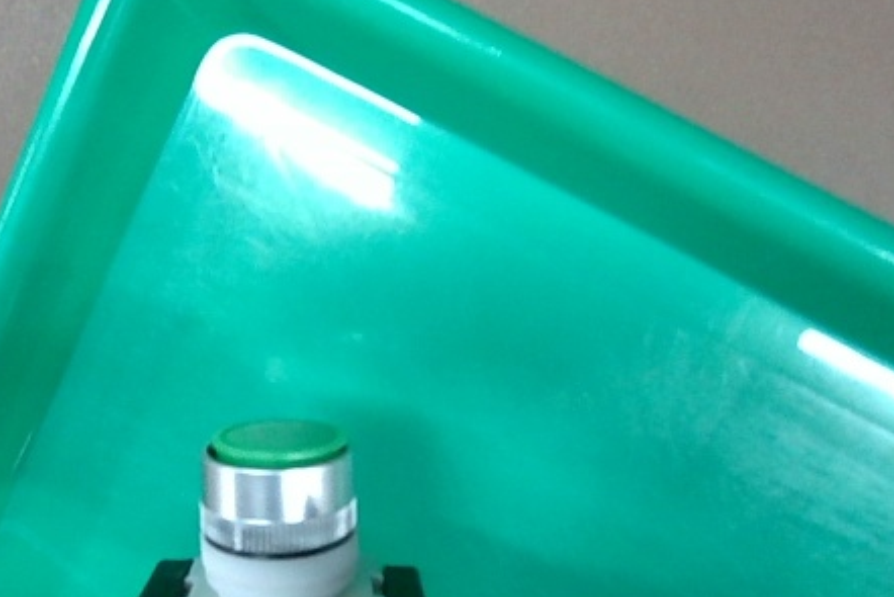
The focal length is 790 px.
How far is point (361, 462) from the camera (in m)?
0.198
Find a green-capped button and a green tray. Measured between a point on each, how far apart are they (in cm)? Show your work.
Green-capped button: pixel (255, 444), depth ≈ 13.7 cm
Green tray: pixel (650, 393), depth ≈ 18.5 cm
Offset across the image ≈ 8.9 cm
Depth offset = 18.5 - 13.7 = 4.8 cm
Total distance = √(offset across the image² + depth offset²) = √(8.9² + 4.8²) = 10.1 cm
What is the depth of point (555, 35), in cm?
17.5
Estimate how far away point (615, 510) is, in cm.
19.1
